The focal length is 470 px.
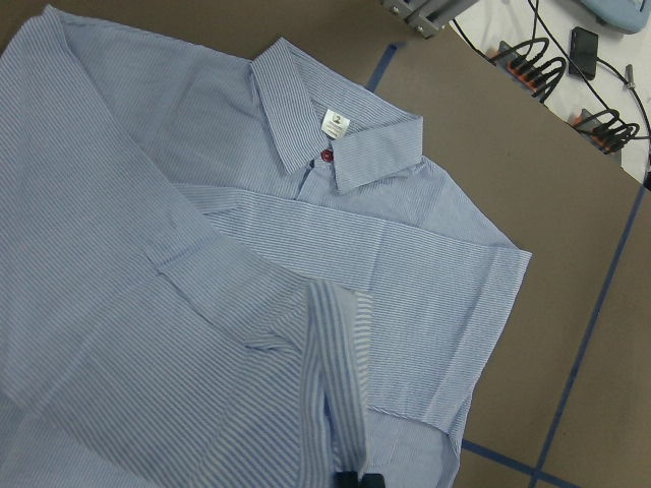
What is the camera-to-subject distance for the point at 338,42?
0.47 m

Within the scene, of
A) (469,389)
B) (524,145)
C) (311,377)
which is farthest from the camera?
(524,145)

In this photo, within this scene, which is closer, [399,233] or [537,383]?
[399,233]

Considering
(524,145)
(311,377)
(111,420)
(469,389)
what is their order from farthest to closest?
(524,145)
(469,389)
(111,420)
(311,377)

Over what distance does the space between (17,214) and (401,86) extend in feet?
1.20

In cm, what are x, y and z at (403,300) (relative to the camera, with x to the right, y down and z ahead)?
(8.0, 5.6, 49.1)

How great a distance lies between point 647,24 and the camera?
2.573 ft

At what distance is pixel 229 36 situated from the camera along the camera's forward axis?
0.43 m

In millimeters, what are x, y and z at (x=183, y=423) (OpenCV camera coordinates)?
(-84, 104, 278)

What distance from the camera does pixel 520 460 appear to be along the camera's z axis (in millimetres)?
553

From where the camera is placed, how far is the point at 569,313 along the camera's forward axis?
0.58 m

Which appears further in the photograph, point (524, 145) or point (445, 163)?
point (524, 145)

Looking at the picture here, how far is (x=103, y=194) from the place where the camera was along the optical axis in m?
0.36

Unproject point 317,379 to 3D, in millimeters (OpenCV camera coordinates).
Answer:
(-3, 47, 167)

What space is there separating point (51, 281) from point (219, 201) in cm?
14.7

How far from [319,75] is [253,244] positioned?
17.6cm

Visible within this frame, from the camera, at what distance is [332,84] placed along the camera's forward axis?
46.3 cm

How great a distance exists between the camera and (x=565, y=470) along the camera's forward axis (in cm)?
58.1

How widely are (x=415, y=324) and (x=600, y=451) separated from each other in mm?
334

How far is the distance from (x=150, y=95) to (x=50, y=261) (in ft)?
0.53

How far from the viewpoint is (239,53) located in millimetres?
429

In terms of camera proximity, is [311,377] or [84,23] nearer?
[311,377]

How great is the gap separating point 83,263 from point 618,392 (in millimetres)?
648
